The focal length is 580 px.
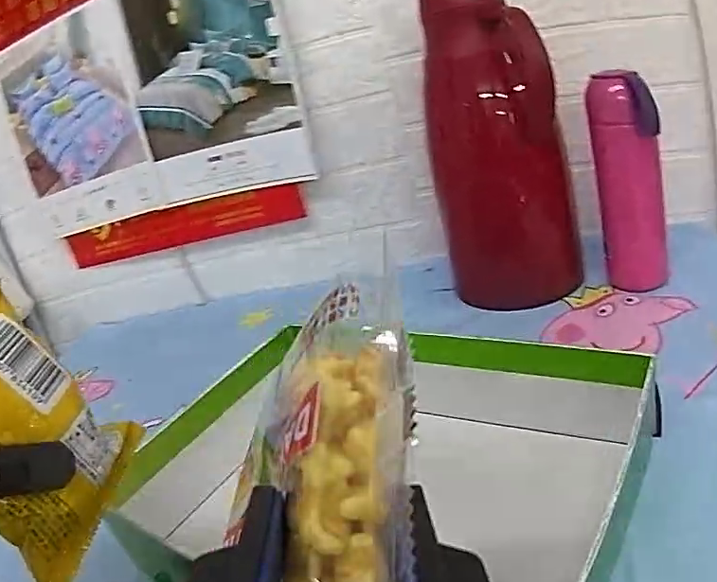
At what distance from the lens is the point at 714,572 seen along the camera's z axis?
0.23 metres

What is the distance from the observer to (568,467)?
1.084 feet

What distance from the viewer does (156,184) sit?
68.0cm

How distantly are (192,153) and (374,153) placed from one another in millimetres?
212

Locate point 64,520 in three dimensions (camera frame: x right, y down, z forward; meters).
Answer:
(-0.119, 0.091, 0.200)

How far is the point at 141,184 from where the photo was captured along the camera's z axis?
2.238 feet

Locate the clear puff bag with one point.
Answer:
[344, 452]

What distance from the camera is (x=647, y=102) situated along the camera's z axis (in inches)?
16.39

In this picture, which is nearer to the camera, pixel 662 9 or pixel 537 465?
pixel 537 465

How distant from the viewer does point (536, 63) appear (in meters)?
0.42

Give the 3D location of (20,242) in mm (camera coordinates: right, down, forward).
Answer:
(-511, -86, 781)

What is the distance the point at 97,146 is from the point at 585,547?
67.9 cm

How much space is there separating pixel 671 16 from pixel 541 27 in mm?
149

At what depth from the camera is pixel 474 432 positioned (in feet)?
1.27

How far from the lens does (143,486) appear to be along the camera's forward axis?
0.35 meters

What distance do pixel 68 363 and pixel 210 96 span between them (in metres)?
0.40

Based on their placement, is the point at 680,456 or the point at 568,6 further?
the point at 568,6

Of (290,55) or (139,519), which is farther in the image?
(290,55)
